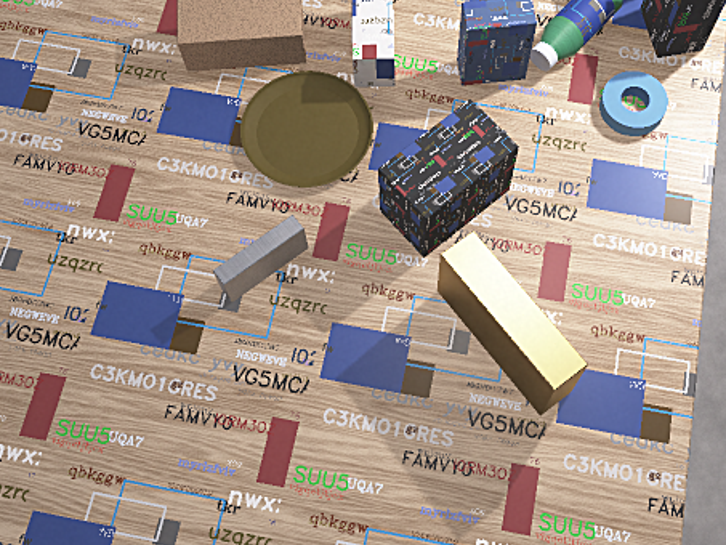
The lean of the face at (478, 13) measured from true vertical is 90 deg.
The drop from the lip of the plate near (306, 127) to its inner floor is 0.9 centimetres.
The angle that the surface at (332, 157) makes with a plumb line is 90 deg.
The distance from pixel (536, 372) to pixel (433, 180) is 21.2 centimetres.
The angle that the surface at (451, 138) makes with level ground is 0 deg.
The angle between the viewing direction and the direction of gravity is 22 deg.
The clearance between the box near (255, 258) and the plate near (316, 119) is 5.0 centimetres.
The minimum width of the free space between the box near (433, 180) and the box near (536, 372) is 3.7 centimetres.
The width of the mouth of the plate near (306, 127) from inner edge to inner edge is 14.1 centimetres.
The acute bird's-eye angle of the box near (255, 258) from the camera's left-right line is 38 deg.
